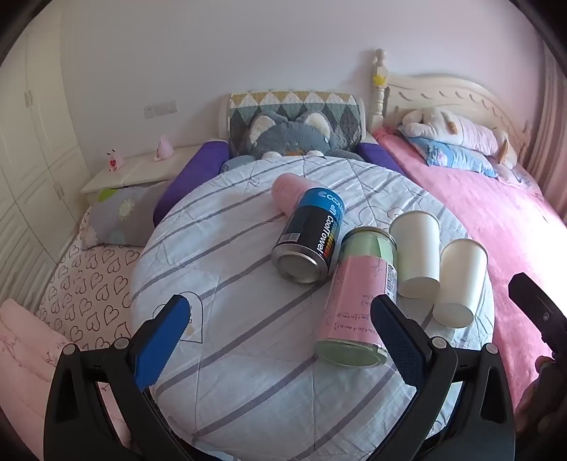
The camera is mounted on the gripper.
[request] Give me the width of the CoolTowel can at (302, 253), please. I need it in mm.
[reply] 58
